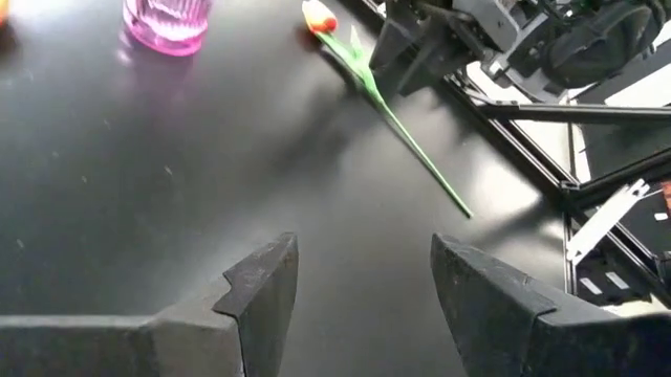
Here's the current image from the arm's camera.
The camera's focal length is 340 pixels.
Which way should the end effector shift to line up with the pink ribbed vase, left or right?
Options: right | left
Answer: left
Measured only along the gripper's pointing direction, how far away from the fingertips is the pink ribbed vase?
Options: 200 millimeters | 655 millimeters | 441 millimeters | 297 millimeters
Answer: 200 millimeters
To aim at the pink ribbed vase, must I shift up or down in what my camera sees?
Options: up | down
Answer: up
